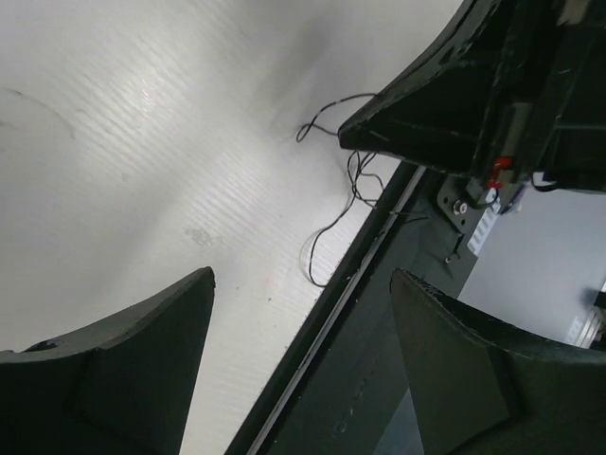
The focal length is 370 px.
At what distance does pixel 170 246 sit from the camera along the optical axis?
0.232 meters

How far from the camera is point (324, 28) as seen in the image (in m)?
0.261

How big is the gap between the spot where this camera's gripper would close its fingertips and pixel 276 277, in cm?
13.4

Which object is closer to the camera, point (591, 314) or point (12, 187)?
point (12, 187)

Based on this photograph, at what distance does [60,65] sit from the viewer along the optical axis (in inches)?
7.25

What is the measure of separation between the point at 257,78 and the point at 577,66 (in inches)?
6.81

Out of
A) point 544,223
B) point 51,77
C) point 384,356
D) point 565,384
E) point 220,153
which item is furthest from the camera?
point 544,223

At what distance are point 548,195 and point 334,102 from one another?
368 mm

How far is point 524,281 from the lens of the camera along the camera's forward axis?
0.494 metres

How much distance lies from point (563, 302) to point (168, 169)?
0.624 m

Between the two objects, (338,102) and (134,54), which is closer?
(134,54)

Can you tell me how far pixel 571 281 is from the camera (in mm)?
579

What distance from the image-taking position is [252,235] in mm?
262

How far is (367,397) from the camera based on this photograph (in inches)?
14.16

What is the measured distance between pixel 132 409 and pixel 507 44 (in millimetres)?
182

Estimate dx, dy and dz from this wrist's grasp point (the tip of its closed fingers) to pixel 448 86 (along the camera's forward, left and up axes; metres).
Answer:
(0.032, -0.072, 0.089)

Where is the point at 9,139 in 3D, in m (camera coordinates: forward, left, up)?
(0.179, 0.144, 0.046)

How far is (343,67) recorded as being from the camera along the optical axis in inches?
10.88

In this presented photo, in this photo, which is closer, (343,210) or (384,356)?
(343,210)

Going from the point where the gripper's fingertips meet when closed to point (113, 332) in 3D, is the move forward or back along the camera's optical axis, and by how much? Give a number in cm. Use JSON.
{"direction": "back", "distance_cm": 6.6}

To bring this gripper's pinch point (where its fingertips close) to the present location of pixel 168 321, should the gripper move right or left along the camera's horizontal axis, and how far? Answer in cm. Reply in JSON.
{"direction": "left", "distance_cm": 3.7}

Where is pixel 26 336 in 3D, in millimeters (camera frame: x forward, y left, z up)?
(199, 151, -55)

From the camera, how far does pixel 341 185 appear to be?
297mm

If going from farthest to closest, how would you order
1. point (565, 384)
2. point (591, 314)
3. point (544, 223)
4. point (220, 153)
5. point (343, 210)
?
point (591, 314) > point (544, 223) > point (343, 210) > point (220, 153) > point (565, 384)

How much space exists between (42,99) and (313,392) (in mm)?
284

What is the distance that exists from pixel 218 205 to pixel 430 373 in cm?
17.6

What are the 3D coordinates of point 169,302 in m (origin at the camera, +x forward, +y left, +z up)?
(0.105, 0.039, -0.020)
